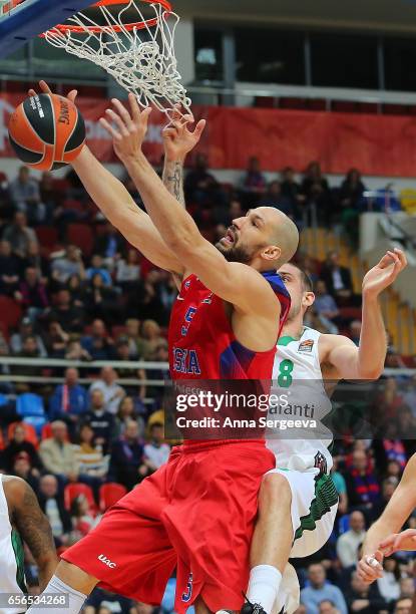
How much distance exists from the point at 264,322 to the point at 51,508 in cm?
1122

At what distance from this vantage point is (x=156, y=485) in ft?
32.2

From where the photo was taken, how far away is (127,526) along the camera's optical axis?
9583 mm

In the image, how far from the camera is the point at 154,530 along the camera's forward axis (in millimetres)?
9630

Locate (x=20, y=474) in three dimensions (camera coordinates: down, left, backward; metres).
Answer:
(1.67, 1.88, -20.26)

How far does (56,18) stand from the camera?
1001 centimetres

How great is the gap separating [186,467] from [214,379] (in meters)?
0.44

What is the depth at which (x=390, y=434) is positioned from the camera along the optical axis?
2555 cm

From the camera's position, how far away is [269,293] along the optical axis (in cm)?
934

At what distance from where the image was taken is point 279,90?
37.4 m

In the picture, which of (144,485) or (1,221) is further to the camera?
(1,221)

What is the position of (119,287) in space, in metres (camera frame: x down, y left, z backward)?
(-0.28, 1.25, -28.67)

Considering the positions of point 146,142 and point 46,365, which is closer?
point 46,365

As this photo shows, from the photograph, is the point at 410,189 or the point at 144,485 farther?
the point at 410,189

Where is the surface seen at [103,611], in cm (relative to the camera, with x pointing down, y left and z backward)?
(275, 94, -1830)

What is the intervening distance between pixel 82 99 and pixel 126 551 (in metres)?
23.7

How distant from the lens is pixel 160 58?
34.8 feet

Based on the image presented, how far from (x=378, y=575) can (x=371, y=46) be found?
3035cm

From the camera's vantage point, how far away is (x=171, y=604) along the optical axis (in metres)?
19.5

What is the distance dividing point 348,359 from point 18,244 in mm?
18319

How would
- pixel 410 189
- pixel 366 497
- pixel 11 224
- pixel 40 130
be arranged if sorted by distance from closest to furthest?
pixel 40 130
pixel 366 497
pixel 11 224
pixel 410 189

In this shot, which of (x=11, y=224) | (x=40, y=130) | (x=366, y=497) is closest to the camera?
(x=40, y=130)

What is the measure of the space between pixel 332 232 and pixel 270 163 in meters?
1.71
